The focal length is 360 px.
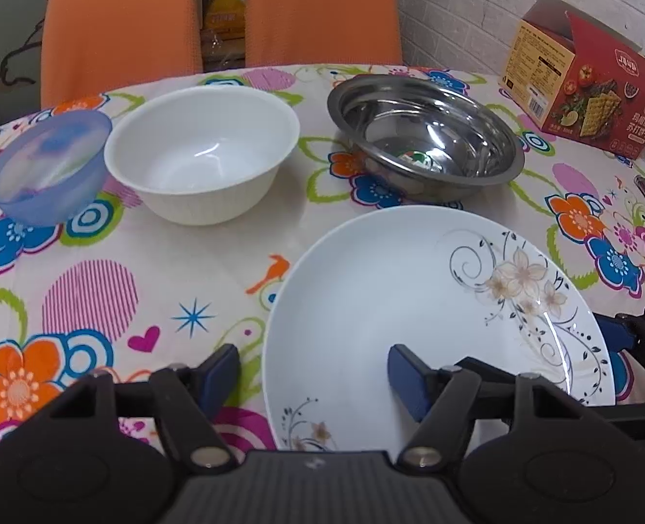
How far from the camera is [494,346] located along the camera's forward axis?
6.86 inches

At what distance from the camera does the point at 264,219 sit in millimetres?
215

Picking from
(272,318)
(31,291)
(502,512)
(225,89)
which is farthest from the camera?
(225,89)

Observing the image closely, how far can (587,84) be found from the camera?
291 mm

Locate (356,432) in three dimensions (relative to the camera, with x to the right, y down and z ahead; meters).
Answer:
(0.015, 0.074, 0.145)

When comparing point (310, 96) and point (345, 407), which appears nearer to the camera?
point (345, 407)

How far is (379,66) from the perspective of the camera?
0.39 meters

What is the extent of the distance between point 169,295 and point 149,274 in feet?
0.07

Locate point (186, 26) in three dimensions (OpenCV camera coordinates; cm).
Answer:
(-26.5, -46.1, 56.0)

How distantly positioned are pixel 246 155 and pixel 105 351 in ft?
0.50

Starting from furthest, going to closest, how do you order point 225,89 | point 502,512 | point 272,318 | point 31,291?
1. point 225,89
2. point 31,291
3. point 272,318
4. point 502,512

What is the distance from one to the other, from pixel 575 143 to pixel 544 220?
0.21 meters

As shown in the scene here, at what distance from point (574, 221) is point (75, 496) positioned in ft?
1.14

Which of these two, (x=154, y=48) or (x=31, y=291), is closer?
(x=31, y=291)

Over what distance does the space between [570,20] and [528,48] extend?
0.08m

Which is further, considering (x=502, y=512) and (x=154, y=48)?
(x=154, y=48)

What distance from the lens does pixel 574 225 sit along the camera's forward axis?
255 mm

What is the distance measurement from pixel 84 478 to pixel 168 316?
13.0 cm

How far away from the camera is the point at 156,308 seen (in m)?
0.17

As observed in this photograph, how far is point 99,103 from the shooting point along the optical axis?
0.936 ft

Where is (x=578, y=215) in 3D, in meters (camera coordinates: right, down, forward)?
(0.231, -0.042, 0.264)

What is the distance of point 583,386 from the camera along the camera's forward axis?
145 millimetres

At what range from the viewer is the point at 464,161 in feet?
0.82
